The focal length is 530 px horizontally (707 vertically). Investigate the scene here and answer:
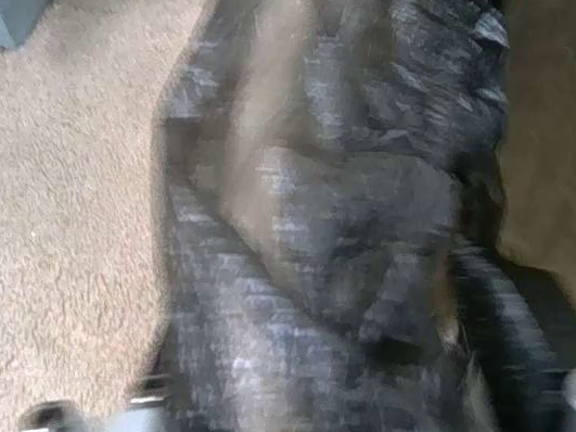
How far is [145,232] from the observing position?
1.275 ft

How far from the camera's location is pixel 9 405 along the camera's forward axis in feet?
1.133

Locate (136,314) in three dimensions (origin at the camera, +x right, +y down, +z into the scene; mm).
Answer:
(-103, 50, 364)

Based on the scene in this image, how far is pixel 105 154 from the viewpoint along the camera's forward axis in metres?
0.419

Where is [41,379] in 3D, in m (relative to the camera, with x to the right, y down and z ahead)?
(-0.160, 0.080, 0.350)

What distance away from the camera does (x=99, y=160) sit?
41.6cm

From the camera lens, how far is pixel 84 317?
366 mm

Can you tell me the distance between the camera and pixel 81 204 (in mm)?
402

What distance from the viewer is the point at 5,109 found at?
0.443m

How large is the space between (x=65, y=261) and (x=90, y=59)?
14.5cm

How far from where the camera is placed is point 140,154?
41.7 centimetres

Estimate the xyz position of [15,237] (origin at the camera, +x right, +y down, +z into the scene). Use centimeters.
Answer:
(-19.8, 1.2, 39.5)

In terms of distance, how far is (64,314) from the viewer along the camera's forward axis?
36.8cm

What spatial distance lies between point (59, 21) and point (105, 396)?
0.268 m
